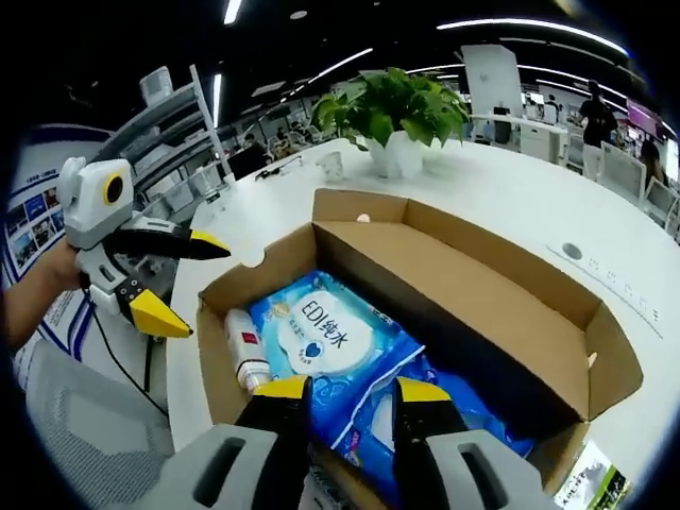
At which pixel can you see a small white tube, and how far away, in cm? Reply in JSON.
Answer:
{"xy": [247, 349], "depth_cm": 18.2}

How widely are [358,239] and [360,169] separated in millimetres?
548

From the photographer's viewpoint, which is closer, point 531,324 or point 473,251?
point 531,324

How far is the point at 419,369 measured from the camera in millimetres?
134

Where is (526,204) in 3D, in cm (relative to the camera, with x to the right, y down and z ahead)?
(35.1, -13.7, 33.1)

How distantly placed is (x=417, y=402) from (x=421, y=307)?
0.233ft

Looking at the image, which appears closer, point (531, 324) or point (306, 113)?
point (531, 324)

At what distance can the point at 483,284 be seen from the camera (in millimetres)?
171

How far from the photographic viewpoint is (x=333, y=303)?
0.219m

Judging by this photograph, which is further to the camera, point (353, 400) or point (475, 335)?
point (353, 400)

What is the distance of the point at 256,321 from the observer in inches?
9.06

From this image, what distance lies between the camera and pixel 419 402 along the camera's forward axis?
0.076 m

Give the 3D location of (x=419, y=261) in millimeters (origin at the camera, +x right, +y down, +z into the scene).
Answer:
(59, -10, 186)

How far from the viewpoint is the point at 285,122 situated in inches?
199.93

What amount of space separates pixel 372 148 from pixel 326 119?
13.9 cm

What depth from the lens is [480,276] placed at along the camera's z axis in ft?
0.616

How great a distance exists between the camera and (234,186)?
114.5 cm

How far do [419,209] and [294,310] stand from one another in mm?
214
